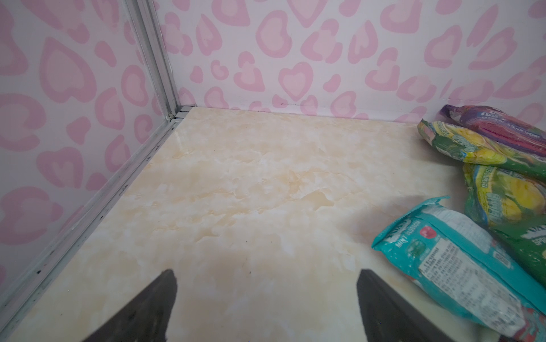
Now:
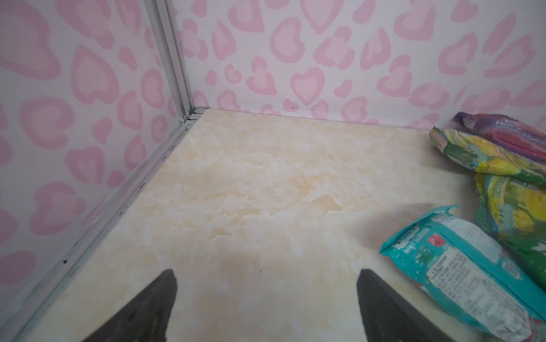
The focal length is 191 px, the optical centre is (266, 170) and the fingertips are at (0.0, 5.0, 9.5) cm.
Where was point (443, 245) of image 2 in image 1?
[435, 237]
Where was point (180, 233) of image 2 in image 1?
[164, 236]
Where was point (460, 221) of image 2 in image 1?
[450, 212]
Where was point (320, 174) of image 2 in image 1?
[310, 170]
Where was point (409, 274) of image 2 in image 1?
[401, 268]
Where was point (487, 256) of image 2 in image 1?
[478, 246]
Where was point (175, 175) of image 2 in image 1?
[159, 175]
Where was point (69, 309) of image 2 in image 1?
[41, 324]
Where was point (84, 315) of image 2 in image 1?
[57, 330]
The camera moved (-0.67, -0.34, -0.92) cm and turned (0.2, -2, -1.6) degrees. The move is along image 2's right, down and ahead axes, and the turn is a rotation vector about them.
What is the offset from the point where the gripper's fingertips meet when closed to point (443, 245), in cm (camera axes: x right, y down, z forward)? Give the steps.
Same point in image 1: (435, 237)
Lens distortion: small
Without the rotation = (435, 237) rotated by (-0.2, 2, 1.6) degrees = (445, 245)
Parallax in x = 445 - 443 = 2 px, too small to triangulate
Depth by eye ≈ 18.4 cm
Right of the camera ≈ 17.1 cm
Down from the camera ≈ 6.8 cm
Offset = (right, down, depth) - fingertips = (17.1, 6.8, 18.4) - (0.0, 5.0, 9.5) = (17.1, 1.8, 8.9) cm
Between the fingers? no
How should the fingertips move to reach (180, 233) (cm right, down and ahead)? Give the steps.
Same point in image 1: (164, 236)
Lens distortion: small
Without the rotation = (164, 236) rotated by (-0.2, 2, 1.6) degrees = (171, 233)
Parallax in x = 171 - 180 = -9 px, too small to triangulate
Depth by eye ≈ 23.3 cm
Right of the camera ≈ -10.5 cm
Down from the camera ≈ 7.2 cm
Offset = (right, down, depth) - fingertips = (-10.5, 7.2, 23.3) - (0.0, 5.0, 9.5) = (-10.5, 2.2, 13.8) cm
Between the fingers? no
